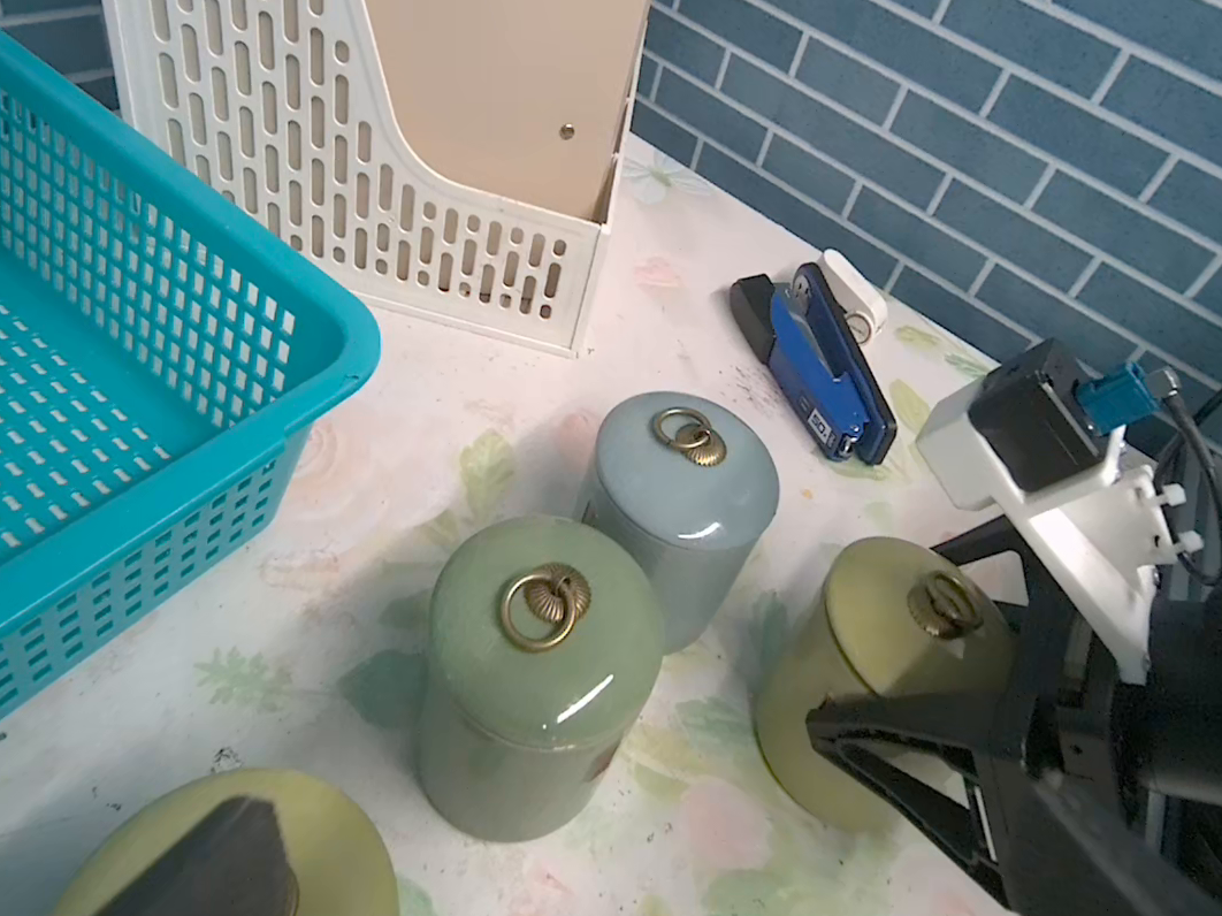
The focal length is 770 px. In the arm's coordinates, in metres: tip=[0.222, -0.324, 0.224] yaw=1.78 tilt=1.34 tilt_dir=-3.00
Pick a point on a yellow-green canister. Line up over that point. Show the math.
Yellow-green canister: at (330, 880)
Going straight down, the gripper lands: below the picture
Gap right in the picture ≈ -0.043 m
Gap up in the picture ≈ 0.025 m
Picture right, in the arm's axes = (cos(yaw), sin(yaw)) = (cos(1.78), sin(1.78)) = (-0.208, 0.978)
Picture up, in the arm's axes = (-sin(yaw), cos(yaw)) = (-0.978, -0.208)
Move = gap right × picture right + gap up × picture up = -0.043 × (-0.208, 0.978) + 0.025 × (-0.978, -0.208) = (-0.016, -0.047) m
New position = tip + move = (0.222, -0.324) + (-0.016, -0.047) = (0.206, -0.371) m
Length of the move = √((-0.016)² + (-0.047)²) = 0.050 m
Lined up to begin with (within 0.02 m)? 0.050 ≥ 0.02, so no
